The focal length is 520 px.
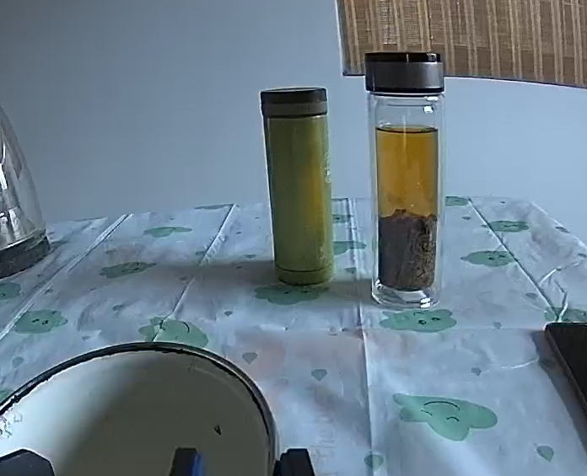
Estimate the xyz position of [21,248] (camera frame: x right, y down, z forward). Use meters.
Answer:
(-0.348, 0.004, 0.603)

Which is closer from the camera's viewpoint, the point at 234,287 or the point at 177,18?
the point at 234,287

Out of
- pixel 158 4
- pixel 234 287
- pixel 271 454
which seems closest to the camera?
pixel 271 454

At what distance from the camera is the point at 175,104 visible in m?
1.770

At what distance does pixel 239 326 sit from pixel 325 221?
13.5 centimetres

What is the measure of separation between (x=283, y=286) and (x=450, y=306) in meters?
0.162

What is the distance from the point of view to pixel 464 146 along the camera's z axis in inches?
70.50

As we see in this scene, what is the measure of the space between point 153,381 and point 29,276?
1.598ft

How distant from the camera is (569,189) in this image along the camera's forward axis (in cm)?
179.2

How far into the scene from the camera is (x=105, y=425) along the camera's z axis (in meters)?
0.167

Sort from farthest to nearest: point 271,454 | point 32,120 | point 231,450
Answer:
point 32,120 > point 231,450 > point 271,454

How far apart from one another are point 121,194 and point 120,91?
0.398 metres

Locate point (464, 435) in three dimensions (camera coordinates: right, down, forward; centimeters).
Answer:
(10.9, 11.7, 29.3)

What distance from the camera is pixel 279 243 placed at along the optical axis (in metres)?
0.506

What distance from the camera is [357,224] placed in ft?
2.151

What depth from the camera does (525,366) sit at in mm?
353

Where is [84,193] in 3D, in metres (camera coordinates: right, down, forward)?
(-0.803, -0.194, 1.907)

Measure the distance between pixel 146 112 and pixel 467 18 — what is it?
1192 mm

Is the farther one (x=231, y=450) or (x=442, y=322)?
(x=442, y=322)

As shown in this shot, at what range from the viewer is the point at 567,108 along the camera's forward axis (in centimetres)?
169.9

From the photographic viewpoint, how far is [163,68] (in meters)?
1.727

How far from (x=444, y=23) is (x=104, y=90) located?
4.042ft

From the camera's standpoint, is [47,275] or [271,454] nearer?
[271,454]
